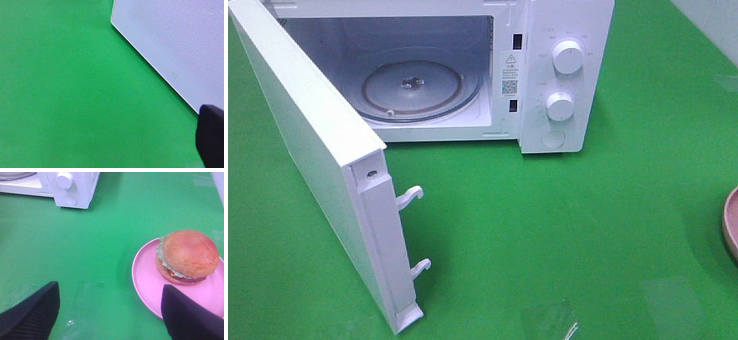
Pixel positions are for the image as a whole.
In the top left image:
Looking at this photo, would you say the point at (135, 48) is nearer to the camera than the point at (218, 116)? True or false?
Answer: false
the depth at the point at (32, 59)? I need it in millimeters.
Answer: 470
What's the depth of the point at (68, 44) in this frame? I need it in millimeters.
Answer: 501
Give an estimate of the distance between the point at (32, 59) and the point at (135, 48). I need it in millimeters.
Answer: 195
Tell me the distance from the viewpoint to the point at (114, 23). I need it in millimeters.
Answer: 519
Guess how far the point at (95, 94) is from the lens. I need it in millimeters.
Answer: 445
